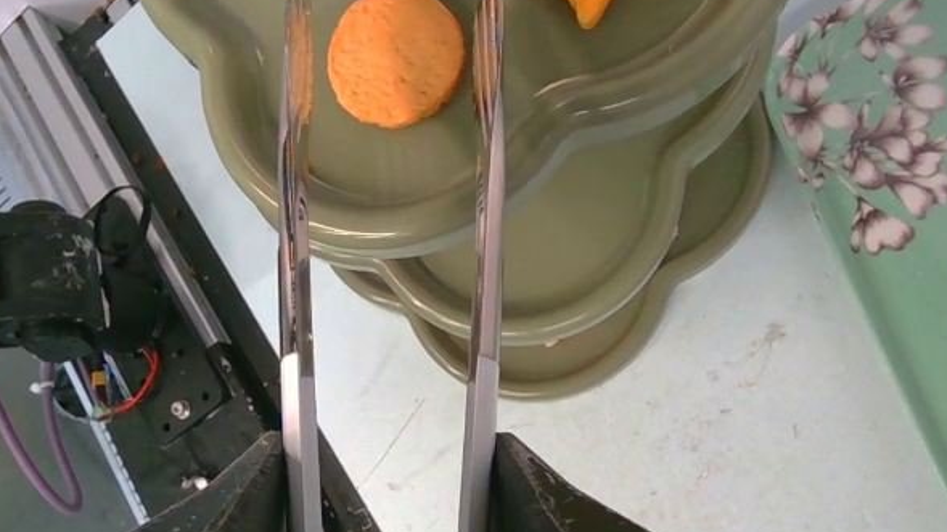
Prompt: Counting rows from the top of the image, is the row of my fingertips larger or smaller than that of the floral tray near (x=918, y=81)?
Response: larger

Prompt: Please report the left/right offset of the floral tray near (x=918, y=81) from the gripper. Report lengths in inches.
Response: right 11.4 inches

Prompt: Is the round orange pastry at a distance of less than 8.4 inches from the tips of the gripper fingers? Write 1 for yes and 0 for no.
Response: 1

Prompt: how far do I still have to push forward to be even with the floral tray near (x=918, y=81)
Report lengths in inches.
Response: roughly 10.9 inches

